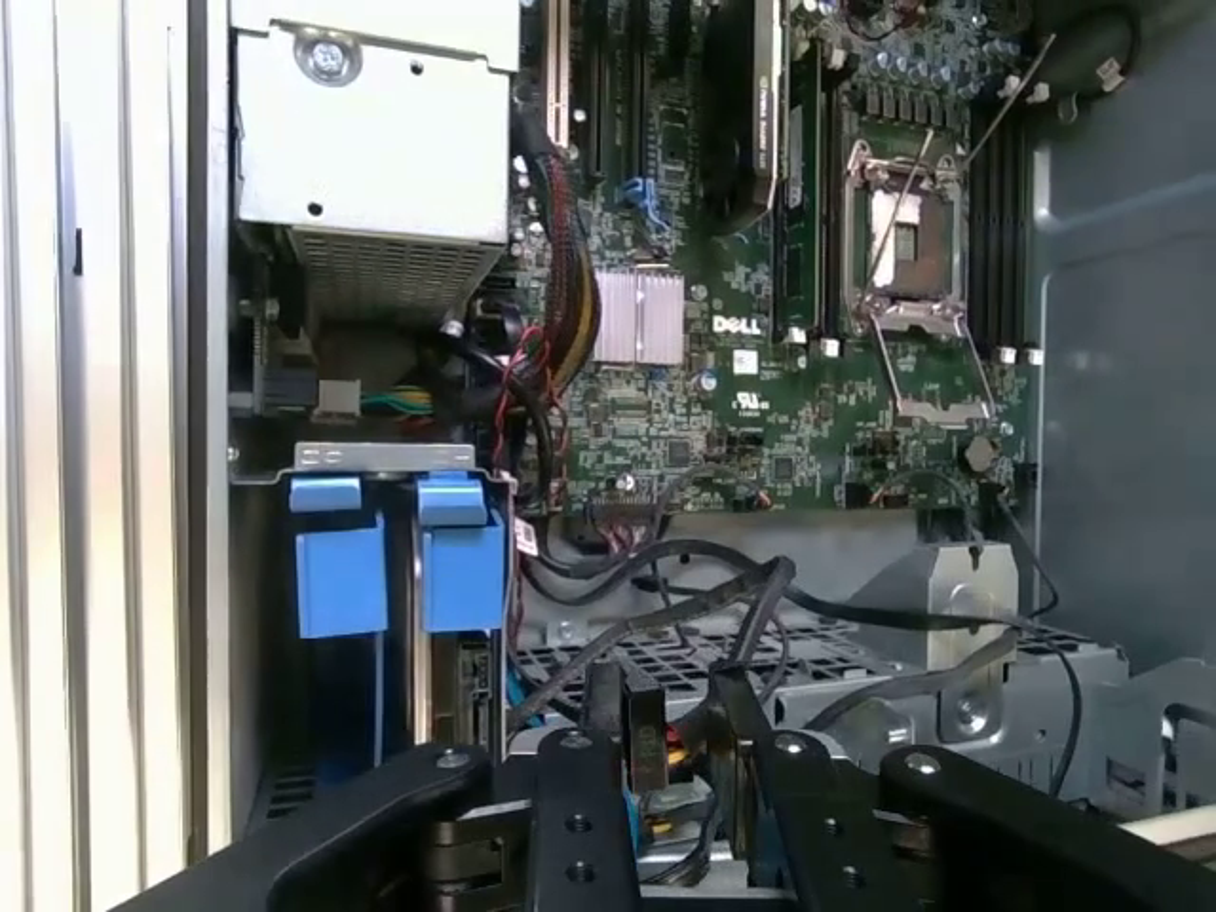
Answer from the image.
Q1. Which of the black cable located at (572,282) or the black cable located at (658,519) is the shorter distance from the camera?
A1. black cable located at (572,282)

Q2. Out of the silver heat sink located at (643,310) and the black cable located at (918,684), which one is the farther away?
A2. silver heat sink

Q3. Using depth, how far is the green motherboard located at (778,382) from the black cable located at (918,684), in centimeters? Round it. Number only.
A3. 16

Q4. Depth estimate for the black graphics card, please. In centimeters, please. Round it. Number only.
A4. 31

